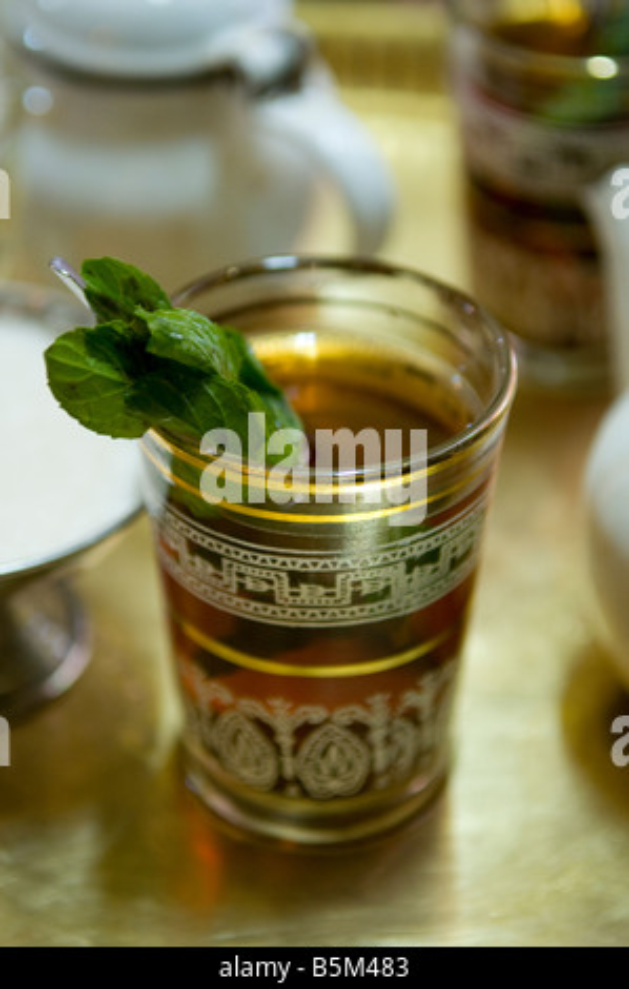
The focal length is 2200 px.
[request] What's the depth of the green mint sprig at x=158, y=365 in this frame?
[reply] around 38.0 cm
[request] Find out if pixel x=123, y=775 is farther than 20 cm from the camera
[reply] yes
[request] Please report the distance between the lens and pixel x=400, y=323.
[reply] around 44.2 cm
[request] What's the depth to pixel x=352, y=779?
[reply] around 42.7 cm
[request] What's the depth of pixel x=34, y=312 in this frame?
[reply] around 50.4 cm
